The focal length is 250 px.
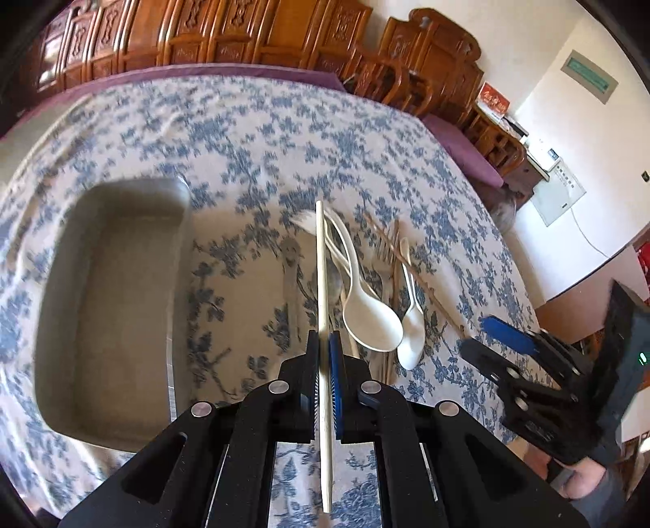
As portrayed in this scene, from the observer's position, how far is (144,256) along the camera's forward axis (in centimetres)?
18.5

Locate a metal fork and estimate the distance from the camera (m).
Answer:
(382, 248), 0.283 m

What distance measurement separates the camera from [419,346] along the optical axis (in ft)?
0.717

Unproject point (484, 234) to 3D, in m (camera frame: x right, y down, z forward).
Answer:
(0.299, -0.078, 0.396)

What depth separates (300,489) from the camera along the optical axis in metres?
0.140

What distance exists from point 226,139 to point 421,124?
57.9cm

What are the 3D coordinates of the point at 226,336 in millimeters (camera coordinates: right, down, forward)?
(-78, 48, 184)

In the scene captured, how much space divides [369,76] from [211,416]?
42.49 inches

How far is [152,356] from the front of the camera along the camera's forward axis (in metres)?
0.154

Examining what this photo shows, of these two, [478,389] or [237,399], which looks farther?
[478,389]

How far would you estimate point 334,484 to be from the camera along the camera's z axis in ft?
0.486

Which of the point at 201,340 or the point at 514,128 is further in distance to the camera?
the point at 514,128

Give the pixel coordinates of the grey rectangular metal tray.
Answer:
[109, 300]

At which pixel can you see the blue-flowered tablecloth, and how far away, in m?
[260, 134], 0.326 m

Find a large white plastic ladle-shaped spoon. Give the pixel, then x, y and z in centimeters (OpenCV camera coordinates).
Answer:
(367, 317), at (3.8, 3.6, 21.5)

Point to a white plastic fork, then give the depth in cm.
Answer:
(302,223), 26.1 cm

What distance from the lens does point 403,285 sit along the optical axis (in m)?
0.267

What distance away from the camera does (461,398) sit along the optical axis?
0.220m

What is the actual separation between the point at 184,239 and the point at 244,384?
11.7 cm

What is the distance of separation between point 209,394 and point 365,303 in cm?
15.3

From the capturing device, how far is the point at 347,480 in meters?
0.152

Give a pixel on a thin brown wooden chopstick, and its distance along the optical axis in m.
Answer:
(410, 268), 0.278 m

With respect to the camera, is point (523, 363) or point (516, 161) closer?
point (523, 363)
